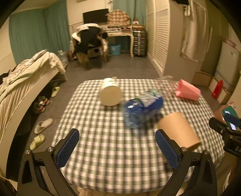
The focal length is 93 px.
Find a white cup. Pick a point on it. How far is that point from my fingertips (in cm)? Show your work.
Where the fingertips would meet: pixel (116, 127), depth ≈ 13.1 cm
White cup: pixel (111, 94), depth ≈ 26.7 cm
Forward = object depth - fingertip depth = 26.7 - 13.1 = 13.6 cm
Right of the fingertips ≈ -1.8 cm
Down from the fingertips ≈ -6.0 cm
Straight-line distance = √(forward² + right² + down²) = √(13.6² + (-1.8)² + (-6.0)²) = 15.0 cm
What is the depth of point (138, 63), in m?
1.840
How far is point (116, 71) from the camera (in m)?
1.589
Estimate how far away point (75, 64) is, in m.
2.060
